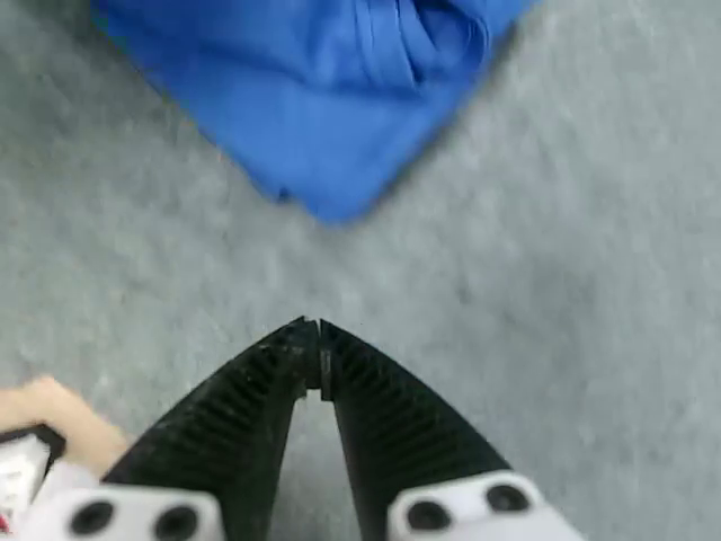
Input: Guess how far the spot at (116, 149) is from the lens.
Output: 21.1 cm
Input: Guess how far the blue shirt at (305, 102) is from the lens.
Output: 21.6 cm
Input: Guess how far the spot at (486, 294) is from the lens.
Output: 25.2 cm
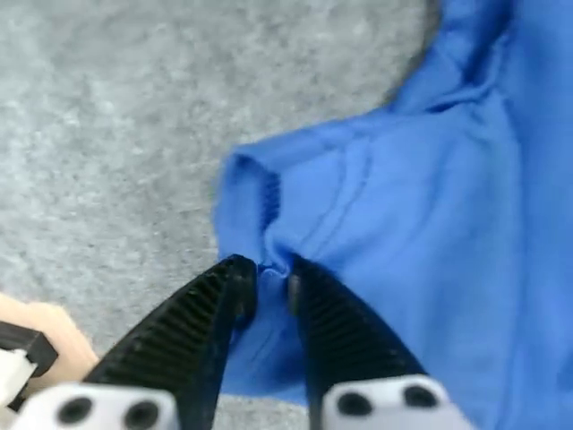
Input: Guess how far the spot at (203, 373) is from the lens.
Output: 8.7 cm
Input: Guess how far the spot at (169, 80) is from the lens.
Output: 9.2 cm
Input: Guess how far the spot at (443, 64) is from the lens.
Output: 8.1 cm
